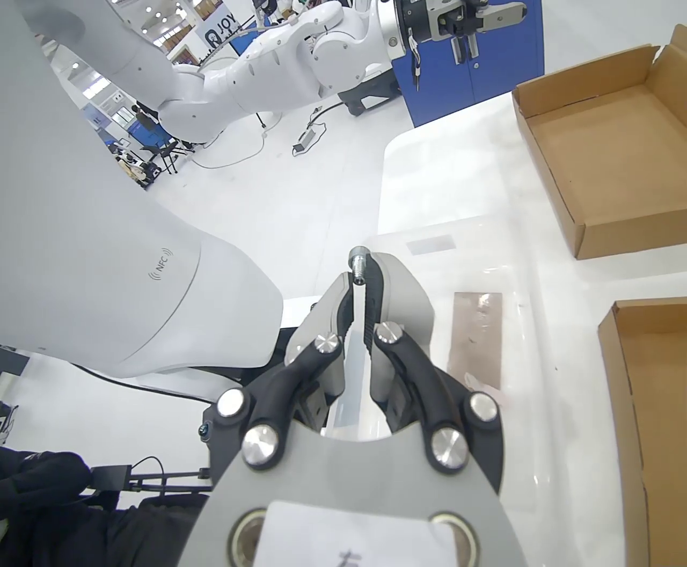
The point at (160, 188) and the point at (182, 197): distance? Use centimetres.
108
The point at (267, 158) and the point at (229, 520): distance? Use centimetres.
312
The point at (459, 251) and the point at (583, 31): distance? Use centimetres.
249
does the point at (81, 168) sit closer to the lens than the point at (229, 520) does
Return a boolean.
False
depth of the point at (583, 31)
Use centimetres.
157
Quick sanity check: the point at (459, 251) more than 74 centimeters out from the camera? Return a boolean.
False
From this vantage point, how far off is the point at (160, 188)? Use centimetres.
391
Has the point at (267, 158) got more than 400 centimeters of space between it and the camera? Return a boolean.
False
